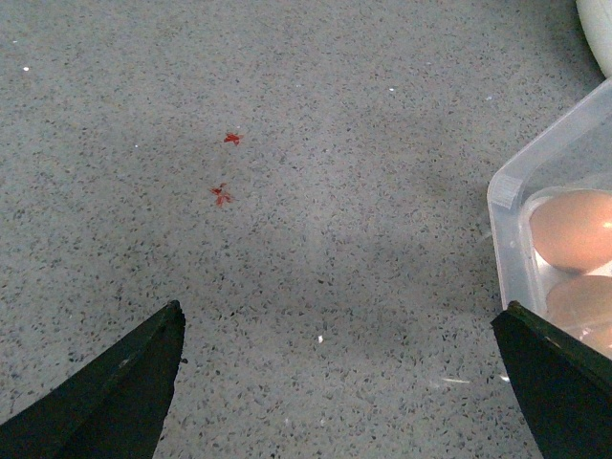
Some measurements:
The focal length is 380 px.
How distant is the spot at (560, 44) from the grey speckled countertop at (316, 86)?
Straight line: 219 mm.

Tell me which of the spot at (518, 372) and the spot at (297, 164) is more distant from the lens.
The spot at (297, 164) is further away.

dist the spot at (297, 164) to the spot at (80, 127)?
My estimate is 157 mm.

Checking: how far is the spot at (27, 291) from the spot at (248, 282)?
Roughly 125 mm.

